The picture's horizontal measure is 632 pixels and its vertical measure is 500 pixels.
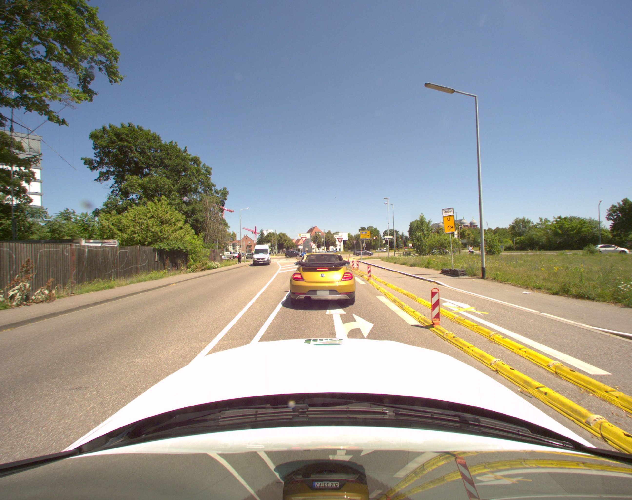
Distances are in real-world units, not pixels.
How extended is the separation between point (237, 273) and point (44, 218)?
2451cm

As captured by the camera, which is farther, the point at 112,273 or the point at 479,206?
the point at 112,273

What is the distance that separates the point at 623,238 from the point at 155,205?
84.9 metres

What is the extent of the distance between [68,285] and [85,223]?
781 inches

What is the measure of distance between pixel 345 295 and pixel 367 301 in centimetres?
126

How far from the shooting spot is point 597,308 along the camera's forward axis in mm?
5558

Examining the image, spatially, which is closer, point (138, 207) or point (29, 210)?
point (138, 207)

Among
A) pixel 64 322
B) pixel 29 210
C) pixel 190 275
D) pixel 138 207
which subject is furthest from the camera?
pixel 29 210

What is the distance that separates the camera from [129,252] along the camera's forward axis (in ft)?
42.9

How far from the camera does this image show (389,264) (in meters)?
23.1

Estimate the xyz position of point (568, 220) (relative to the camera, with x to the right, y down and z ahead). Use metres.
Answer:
(55.08, -6.18, 52.52)

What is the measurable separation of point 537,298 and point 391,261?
60.0ft

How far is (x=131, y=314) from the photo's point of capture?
638 centimetres

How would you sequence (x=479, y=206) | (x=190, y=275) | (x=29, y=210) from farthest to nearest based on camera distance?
(x=29, y=210)
(x=190, y=275)
(x=479, y=206)

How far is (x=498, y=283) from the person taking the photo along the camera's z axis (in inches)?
372

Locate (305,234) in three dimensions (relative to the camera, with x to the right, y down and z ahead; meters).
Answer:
(-2.27, -2.18, 36.25)

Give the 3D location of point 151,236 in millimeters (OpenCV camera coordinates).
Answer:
(-15377, -1059, 21524)

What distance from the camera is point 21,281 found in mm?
7107

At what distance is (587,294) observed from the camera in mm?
6600

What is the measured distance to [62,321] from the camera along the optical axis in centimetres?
612

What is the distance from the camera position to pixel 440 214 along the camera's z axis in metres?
14.4

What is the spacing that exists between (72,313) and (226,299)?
14.2 ft

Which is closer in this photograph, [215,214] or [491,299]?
[491,299]
